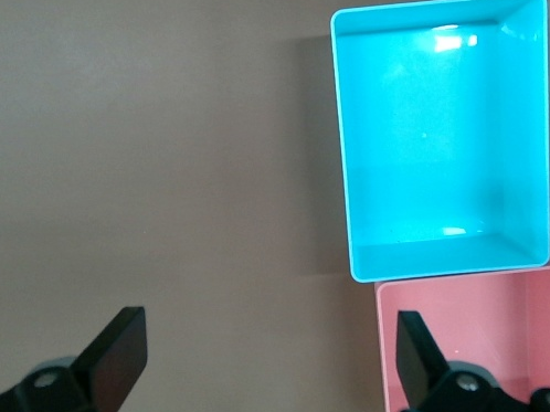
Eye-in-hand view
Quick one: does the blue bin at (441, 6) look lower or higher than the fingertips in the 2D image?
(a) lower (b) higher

b

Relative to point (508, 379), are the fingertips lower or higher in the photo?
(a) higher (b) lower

a

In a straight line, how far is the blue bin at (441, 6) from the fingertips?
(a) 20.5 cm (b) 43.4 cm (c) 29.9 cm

b

